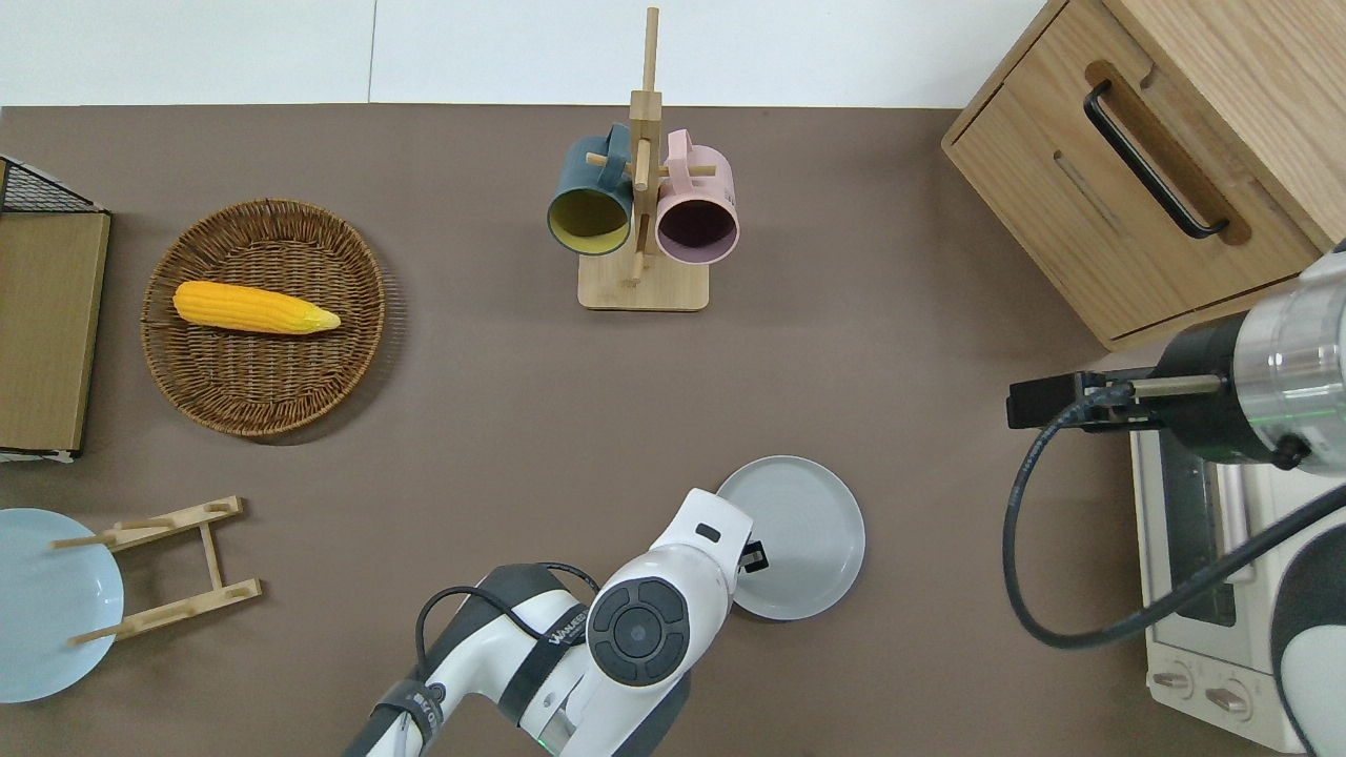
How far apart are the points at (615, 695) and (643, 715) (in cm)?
3.8
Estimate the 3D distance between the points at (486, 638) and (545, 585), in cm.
6.1
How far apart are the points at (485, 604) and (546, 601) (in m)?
0.045
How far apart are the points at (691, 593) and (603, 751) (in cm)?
12.8
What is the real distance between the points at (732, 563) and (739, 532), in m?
0.027
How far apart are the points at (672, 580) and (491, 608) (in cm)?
14.1
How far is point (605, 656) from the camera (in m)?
0.483
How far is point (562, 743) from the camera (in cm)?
51.9
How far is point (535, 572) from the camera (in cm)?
57.2
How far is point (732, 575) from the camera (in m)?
0.618
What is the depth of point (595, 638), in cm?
48.9
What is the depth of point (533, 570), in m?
0.571
